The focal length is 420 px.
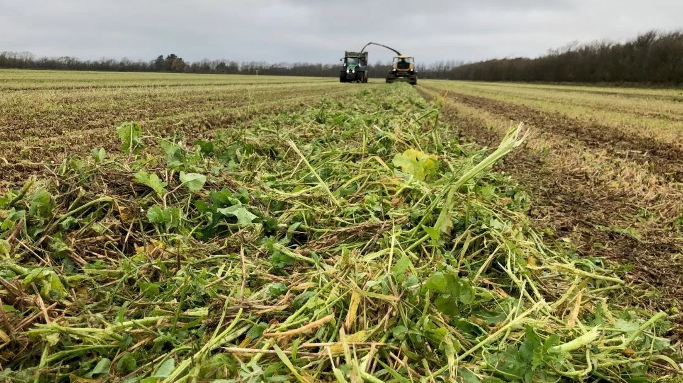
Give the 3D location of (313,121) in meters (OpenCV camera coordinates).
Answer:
(-0.44, -1.09, 6.53)

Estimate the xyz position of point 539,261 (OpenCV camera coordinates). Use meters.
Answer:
(1.38, 0.49, 2.98)

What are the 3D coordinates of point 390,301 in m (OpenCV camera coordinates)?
(0.22, 0.48, 1.88)

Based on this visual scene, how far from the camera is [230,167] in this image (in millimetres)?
4042

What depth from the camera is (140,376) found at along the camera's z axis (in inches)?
65.9

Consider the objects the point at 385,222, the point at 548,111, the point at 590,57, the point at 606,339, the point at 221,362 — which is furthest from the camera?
the point at 590,57

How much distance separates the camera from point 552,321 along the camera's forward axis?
219 cm

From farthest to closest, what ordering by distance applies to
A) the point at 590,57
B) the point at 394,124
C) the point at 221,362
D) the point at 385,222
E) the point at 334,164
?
1. the point at 590,57
2. the point at 394,124
3. the point at 334,164
4. the point at 385,222
5. the point at 221,362

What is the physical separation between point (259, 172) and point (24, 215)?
1.85 m

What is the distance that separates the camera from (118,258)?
257 cm

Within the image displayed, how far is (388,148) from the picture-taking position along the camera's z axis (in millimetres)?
4532

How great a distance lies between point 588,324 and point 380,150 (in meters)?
2.54

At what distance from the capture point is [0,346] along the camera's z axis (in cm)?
164

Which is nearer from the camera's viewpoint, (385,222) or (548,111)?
(385,222)

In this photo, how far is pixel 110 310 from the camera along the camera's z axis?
206 cm

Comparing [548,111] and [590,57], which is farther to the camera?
[590,57]

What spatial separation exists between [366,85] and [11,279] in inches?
1268

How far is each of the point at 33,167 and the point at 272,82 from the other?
114 ft

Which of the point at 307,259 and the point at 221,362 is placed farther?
the point at 307,259

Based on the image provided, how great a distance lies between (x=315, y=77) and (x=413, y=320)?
249ft

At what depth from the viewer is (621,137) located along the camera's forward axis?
29.7ft

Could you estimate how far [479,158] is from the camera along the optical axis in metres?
4.72

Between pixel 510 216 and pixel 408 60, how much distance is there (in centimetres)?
3748
